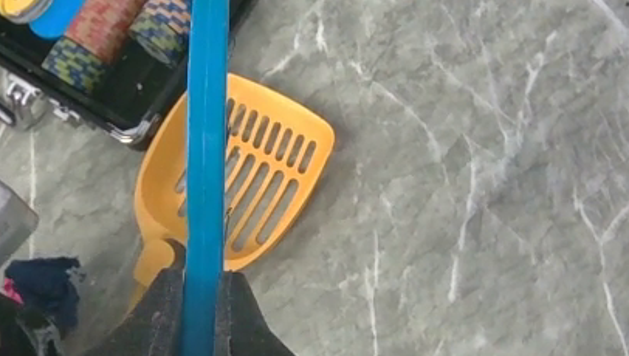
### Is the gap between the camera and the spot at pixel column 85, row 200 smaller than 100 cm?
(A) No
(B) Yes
(B)

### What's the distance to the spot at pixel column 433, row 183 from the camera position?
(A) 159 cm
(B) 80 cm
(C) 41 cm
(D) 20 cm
(C)

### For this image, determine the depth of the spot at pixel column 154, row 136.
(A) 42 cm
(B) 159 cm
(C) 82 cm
(A)

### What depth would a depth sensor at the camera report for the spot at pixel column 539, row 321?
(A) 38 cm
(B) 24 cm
(A)

